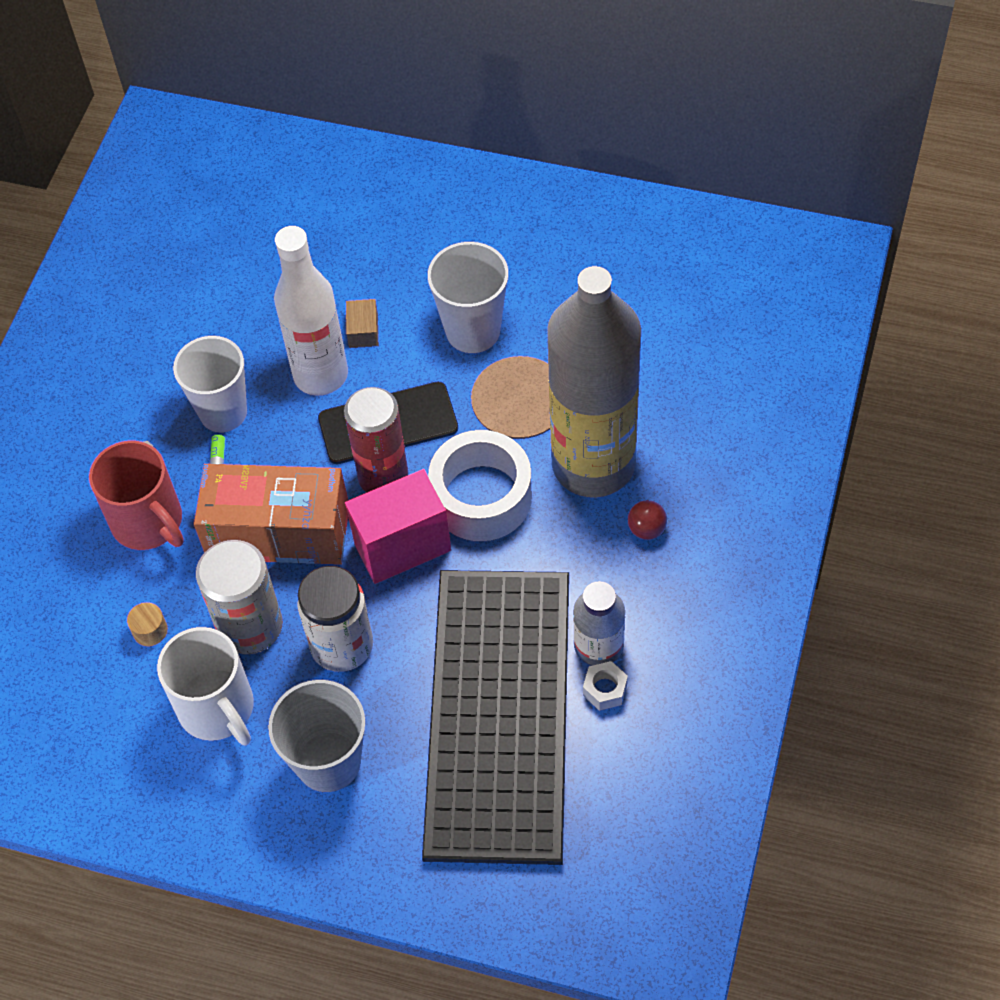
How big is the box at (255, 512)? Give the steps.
Real size ≈ 15.0 cm
Edges: (196, 510), (347, 516)
Size in the image = √((347 − 196)² + (516 − 510)²) = 151 px
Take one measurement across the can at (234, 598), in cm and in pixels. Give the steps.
Real size ≈ 6.5 cm
Edges: (207, 608), (272, 586)
Size in the image = √((272 − 207)² + (608 − 586)²) = 69 px
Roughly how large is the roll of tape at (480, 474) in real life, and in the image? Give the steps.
Real size ≈ 11.3 cm
Edges: (465, 433), (503, 535)
Size in the image = √((503 − 465)² + (535 − 433)²) = 109 px
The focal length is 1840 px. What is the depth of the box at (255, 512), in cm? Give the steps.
Distance from the camera = focal length × real size / size in the image = 1840 × 15.0 / 151 = 182.8 cm
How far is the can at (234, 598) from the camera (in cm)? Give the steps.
Distance from the camera = focal length × real size / size in the image = 1840 × 6.5 / 69 = 173.3 cm
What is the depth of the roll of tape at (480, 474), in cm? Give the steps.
Distance from the camera = focal length × real size / size in the image = 1840 × 11.3 / 109 = 190.8 cm
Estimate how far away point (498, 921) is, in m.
1.676
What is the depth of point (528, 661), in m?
1.788
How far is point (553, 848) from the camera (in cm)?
169.4
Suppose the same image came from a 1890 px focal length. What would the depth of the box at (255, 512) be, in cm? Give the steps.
Distance from the camera = focal length × real size / size in the image = 1890 × 15.0 / 151 = 187.7 cm
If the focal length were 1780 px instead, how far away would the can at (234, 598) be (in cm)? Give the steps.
Distance from the camera = focal length × real size / size in the image = 1780 × 6.5 / 69 = 167.7 cm
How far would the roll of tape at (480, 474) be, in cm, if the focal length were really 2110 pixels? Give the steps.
Distance from the camera = focal length × real size / size in the image = 2110 × 11.3 / 109 = 218.7 cm
